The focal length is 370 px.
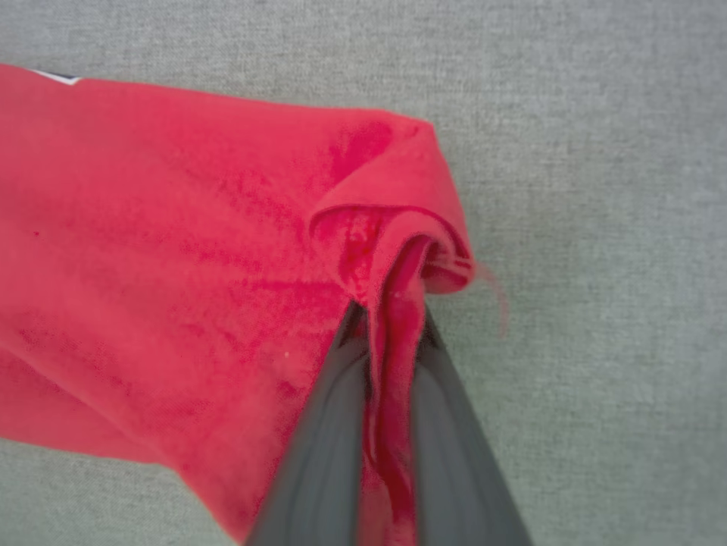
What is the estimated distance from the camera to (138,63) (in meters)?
0.130

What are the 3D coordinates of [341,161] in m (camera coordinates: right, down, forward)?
(-0.007, -0.035, 0.114)

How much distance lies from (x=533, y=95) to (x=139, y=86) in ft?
0.435

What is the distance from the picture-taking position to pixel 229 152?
0.399 ft

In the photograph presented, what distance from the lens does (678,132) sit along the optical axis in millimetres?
108

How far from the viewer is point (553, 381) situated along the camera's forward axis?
0.114 meters

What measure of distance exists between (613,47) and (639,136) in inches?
1.19

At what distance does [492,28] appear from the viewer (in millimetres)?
115

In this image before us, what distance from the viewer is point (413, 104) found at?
118 mm

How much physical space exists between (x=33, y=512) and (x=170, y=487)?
65 mm

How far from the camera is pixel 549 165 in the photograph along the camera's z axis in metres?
0.112

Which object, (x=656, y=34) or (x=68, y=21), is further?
(x=68, y=21)

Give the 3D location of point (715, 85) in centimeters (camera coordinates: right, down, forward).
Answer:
(11.2, -6.0, 10.6)

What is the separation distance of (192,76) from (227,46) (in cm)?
1.6

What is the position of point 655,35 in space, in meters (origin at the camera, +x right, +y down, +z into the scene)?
(0.094, -0.077, 0.109)

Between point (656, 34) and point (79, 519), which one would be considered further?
point (79, 519)

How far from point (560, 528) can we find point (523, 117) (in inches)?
5.29

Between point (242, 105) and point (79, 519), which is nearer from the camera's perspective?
point (242, 105)

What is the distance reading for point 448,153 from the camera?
0.381 ft

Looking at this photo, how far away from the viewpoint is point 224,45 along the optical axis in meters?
0.126

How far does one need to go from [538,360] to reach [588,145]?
7.0cm
